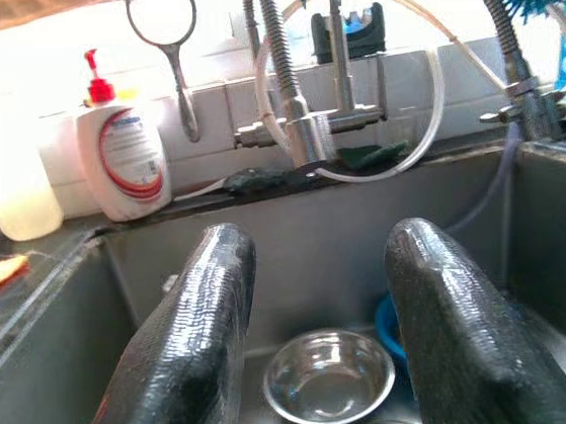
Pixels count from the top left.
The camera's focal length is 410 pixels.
Query: Between point (182,332) and point (75,351), which is further from where the shot was taken?
Result: Point (75,351) is the farther one.
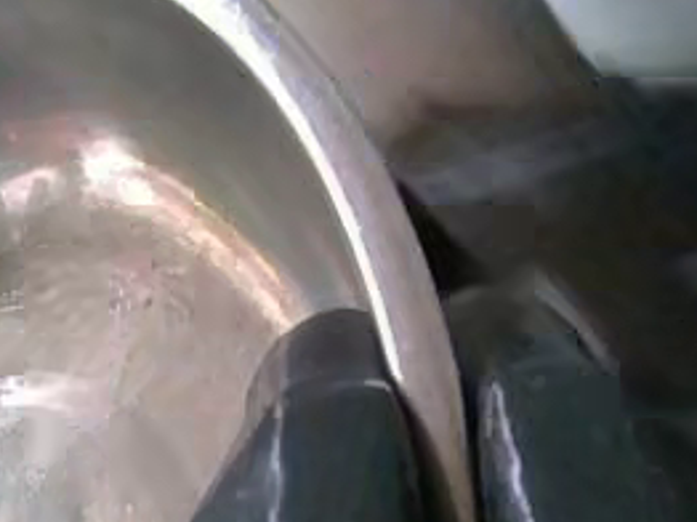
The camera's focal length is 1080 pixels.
Query: Between point (184,238) and point (453,403), which is further from where the shot was taken?
Result: Point (184,238) is the farther one.
